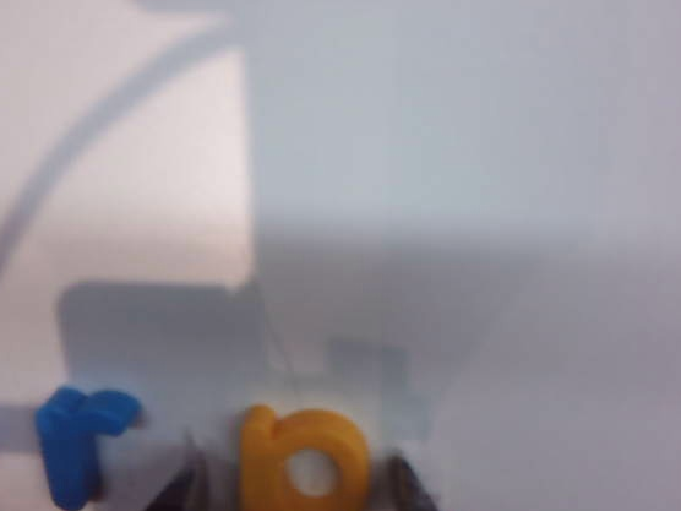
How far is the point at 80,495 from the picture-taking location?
0.338 ft

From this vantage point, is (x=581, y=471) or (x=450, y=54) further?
(x=581, y=471)

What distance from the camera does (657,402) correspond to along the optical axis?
0.093 m

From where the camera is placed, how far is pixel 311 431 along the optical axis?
0.094 m

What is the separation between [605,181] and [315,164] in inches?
1.68

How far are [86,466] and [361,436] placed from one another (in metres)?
0.050

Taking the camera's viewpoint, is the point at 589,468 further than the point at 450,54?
Yes

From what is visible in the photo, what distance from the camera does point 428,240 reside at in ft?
0.283

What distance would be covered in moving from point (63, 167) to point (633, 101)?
0.277ft

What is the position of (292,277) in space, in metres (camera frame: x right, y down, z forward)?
(-0.008, 0.004, 0.090)

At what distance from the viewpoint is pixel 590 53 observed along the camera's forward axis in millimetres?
75

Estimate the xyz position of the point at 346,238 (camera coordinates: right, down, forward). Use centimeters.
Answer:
(0.1, -0.3, 8.7)

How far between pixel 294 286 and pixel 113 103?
0.127ft

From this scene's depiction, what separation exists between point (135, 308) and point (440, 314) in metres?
0.051

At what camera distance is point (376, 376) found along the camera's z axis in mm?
95

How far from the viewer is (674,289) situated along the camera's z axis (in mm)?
86

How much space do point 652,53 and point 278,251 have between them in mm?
60

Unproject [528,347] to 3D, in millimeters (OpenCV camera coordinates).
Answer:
(31, 15, 91)

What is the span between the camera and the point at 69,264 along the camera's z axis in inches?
3.65

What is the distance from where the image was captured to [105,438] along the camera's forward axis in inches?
4.10
